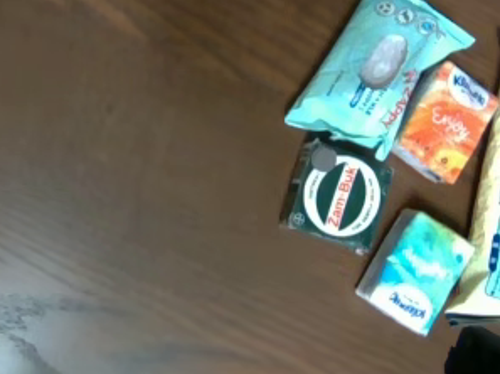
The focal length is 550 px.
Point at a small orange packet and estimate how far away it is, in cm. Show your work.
Location: (452, 113)
Edges: (419, 171), (468, 77)
Size in the image = √((468 − 419)² + (171 − 77)²) = 106 px
Physical size ≈ 7.5 cm
Depth = focal length × physical size ÷ size in the image = 550 × 7.5 ÷ 106 = 38.9 cm
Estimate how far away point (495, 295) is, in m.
0.378
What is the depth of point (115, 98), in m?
0.385
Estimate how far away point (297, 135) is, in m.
0.401
